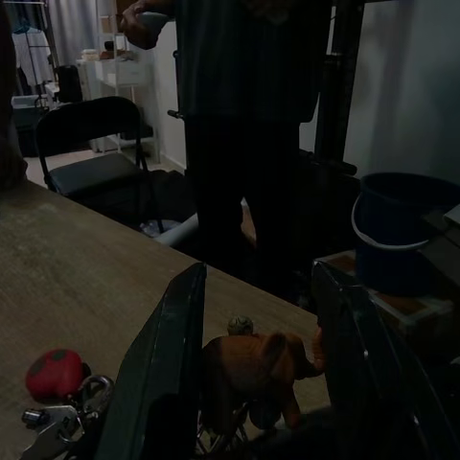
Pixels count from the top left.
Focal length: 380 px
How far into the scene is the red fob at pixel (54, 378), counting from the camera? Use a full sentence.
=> In camera coordinates, the red fob at pixel (54, 378) has a depth of 28.2 centimetres.
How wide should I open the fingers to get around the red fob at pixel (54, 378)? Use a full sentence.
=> The breadth of the red fob at pixel (54, 378) is about 4.3 centimetres.
